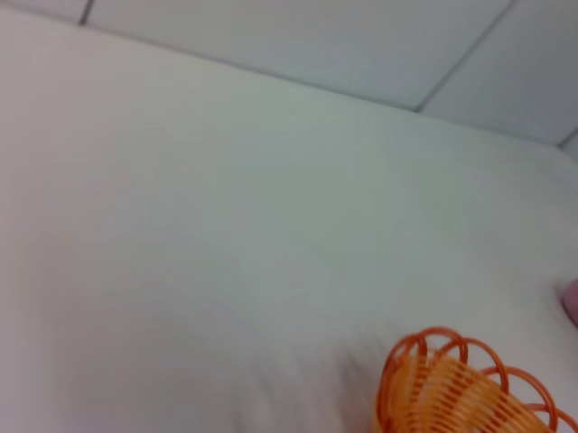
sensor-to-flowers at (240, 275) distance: Not found
camera depth of the spot at pixel (154, 78): 36.9 centimeters
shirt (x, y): Not in frame
the spot at pixel (576, 346) depth value: 43.7 centimeters
basket in view: 1
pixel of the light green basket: Not visible
